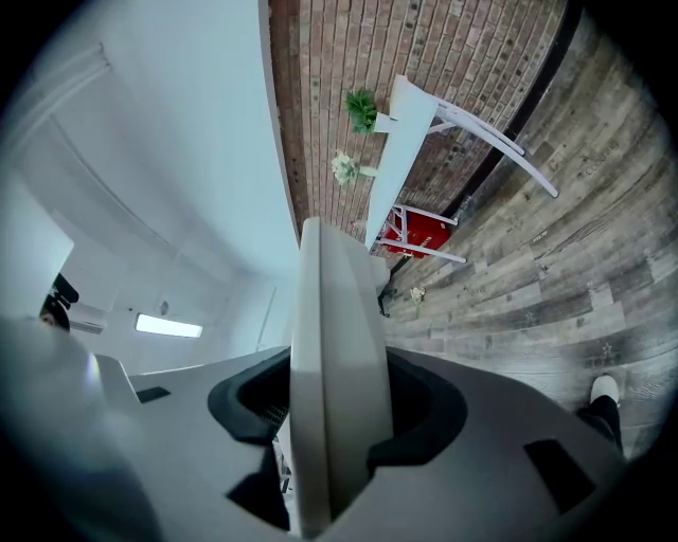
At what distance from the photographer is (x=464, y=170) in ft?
2.684

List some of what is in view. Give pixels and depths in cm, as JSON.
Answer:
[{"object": "telephone", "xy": [334, 382], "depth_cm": 6.3}]

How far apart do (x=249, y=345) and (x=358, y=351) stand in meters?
3.555

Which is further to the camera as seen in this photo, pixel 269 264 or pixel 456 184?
pixel 269 264

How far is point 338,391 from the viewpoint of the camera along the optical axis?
6.1 cm

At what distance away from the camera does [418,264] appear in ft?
5.615

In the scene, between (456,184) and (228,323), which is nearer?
(456,184)

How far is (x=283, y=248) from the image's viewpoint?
2.114 m

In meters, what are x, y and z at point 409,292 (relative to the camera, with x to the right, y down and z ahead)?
(0.862, 0.282, 1.817)

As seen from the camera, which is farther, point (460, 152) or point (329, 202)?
point (329, 202)

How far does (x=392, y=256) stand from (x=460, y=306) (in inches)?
46.73

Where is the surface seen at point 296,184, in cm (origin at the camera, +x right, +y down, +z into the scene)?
(-36.8, -74.5, 127.9)

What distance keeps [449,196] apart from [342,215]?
3.181 feet

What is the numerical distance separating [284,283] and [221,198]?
2295mm

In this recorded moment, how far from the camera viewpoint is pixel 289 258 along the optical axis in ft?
7.826

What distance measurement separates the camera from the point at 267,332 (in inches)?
115.22

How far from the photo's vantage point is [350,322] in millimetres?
81

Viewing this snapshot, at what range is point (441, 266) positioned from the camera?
1.277m
